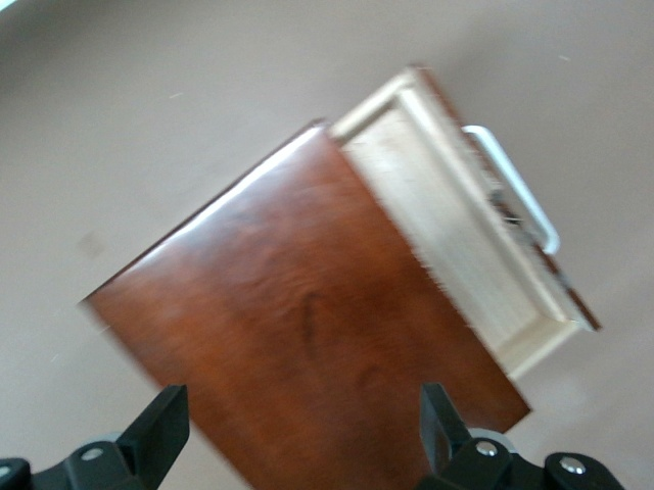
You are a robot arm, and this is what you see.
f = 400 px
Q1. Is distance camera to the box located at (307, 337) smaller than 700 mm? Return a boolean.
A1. true

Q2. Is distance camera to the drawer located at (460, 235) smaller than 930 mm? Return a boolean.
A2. true

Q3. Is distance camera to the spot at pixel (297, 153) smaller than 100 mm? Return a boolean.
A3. false

